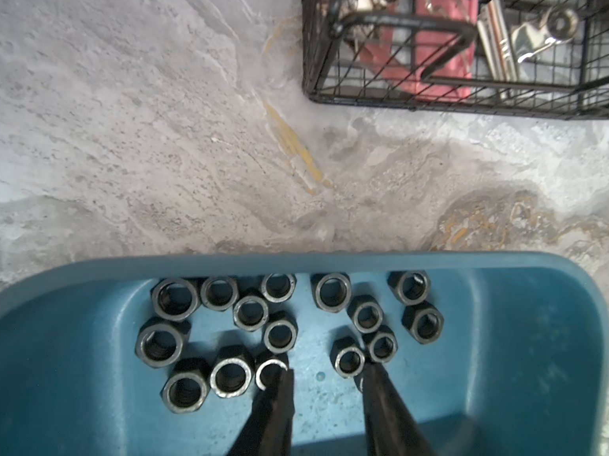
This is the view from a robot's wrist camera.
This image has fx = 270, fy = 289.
[request] how far in front of the tool tip is the nut at pixel [423, 319], along the approach
(Unit: meters) Return JSON.
[reply] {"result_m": 0.059}
[request] Relative to my fingertips, how far to the side is the nut at pixel [423, 319]? (Unit: meters) Return JSON. Positive means right.
[reply] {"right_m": 0.058}
